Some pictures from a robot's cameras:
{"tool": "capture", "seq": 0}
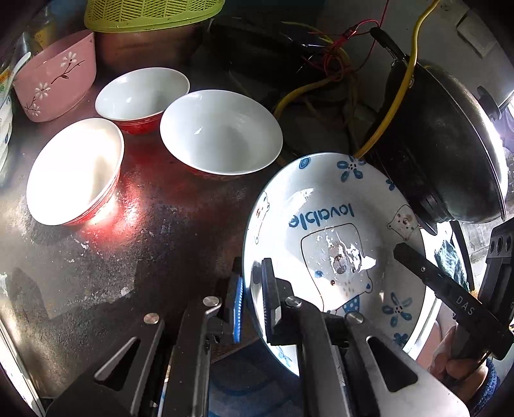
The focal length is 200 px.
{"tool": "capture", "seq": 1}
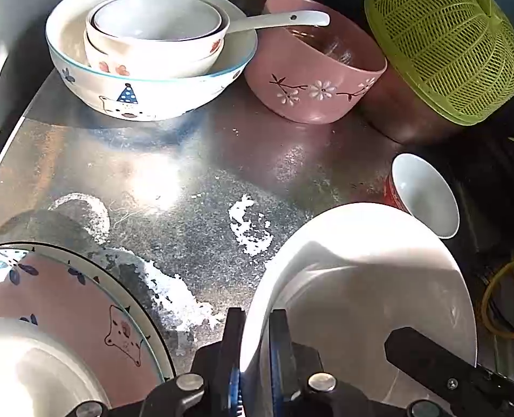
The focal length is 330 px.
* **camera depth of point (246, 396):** 84 millimeters.
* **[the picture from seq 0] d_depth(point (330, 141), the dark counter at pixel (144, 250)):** 116 millimeters.
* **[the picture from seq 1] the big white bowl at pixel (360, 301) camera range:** 142 millimeters.
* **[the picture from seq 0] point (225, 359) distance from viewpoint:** 137 millimeters.
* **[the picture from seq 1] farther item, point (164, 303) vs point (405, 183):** Point (405, 183).
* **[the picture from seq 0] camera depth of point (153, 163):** 182 millimeters.
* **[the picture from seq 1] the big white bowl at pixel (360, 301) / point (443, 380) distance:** 53 millimeters.
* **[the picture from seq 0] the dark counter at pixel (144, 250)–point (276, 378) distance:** 172 millimeters.
